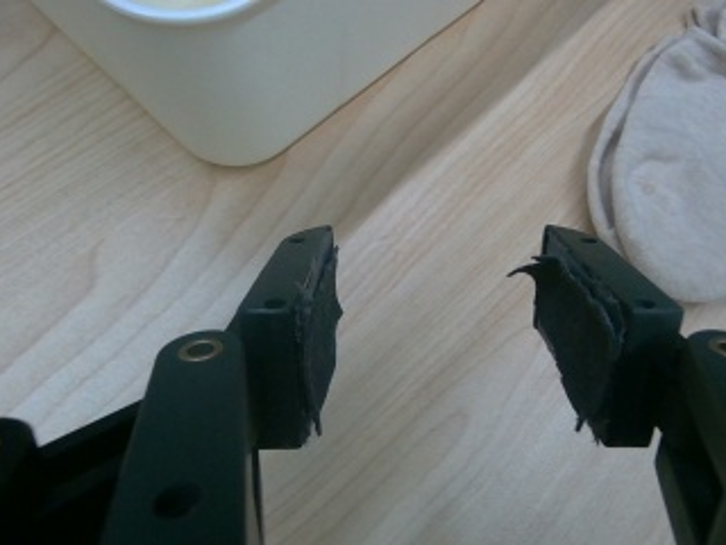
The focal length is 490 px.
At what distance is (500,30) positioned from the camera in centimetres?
22.7

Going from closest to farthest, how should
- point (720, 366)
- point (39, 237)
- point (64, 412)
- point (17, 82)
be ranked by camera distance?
1. point (720, 366)
2. point (64, 412)
3. point (39, 237)
4. point (17, 82)

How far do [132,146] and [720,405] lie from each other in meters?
0.201

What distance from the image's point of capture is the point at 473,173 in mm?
197

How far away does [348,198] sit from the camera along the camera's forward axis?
0.626 ft

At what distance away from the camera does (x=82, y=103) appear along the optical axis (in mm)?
202

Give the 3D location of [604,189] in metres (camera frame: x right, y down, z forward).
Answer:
(0.101, -0.035, 0.197)

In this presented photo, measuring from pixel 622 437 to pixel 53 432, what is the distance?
0.160 m

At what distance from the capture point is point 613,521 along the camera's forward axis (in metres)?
0.151

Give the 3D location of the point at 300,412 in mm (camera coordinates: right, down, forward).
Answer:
(-10, 23, 83)

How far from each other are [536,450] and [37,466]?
0.140 m

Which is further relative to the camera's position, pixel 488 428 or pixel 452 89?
pixel 452 89

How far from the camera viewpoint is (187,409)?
65 mm

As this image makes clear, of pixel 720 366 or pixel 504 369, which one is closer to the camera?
pixel 720 366

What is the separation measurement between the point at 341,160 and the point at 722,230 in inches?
6.30

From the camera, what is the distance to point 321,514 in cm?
15.1

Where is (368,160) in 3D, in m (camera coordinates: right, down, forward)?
(0.003, -0.045, 0.198)

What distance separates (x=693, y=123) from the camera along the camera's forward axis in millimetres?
212

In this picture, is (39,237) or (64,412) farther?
(39,237)

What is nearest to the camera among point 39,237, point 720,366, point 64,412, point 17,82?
point 720,366

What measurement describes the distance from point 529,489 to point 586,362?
0.089m

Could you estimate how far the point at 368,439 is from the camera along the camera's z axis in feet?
0.522

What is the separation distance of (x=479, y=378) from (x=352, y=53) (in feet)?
0.408
